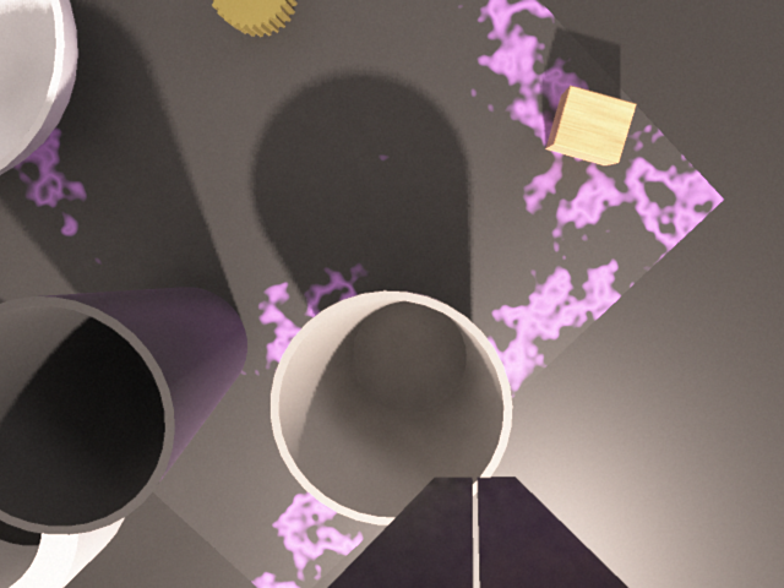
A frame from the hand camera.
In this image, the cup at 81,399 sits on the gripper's left.
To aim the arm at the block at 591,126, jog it 5 centimeters right and 9 centimeters up.
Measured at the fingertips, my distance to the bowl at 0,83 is 30 centimeters.
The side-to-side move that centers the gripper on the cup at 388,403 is 4 centimeters left.
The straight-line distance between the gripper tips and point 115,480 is 17 centimeters.
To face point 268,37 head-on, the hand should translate 9 centimeters left and 13 centimeters up.
